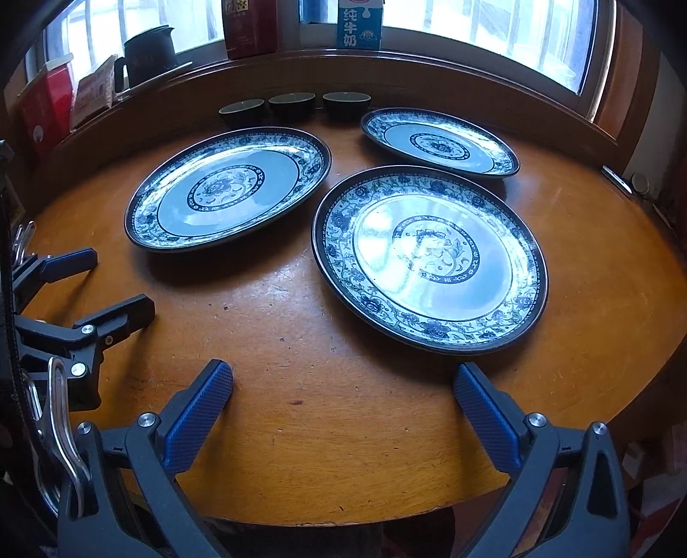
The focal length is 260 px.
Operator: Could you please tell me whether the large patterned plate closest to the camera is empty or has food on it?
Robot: The plate closest to the camera is empty.
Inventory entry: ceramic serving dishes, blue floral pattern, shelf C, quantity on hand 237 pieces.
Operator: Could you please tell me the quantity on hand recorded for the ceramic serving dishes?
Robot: 237 pieces
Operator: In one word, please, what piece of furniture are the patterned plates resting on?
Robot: Table
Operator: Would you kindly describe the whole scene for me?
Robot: Three large blue-and-white patterned plates sit on a brown wooden table, with three small dark bowls behind them near a window. A dark pitcher, some red packaging and a blue carton stand along the back by the window. Dark gripper fingers with blue pads reach in from the bottom of the view, and another gripper-like mechanism is visible at the left.
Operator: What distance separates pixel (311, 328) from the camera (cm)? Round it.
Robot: 12
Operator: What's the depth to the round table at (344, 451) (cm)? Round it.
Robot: 9
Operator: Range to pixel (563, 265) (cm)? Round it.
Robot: 15
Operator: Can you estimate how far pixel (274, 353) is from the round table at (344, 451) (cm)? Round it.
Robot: 5
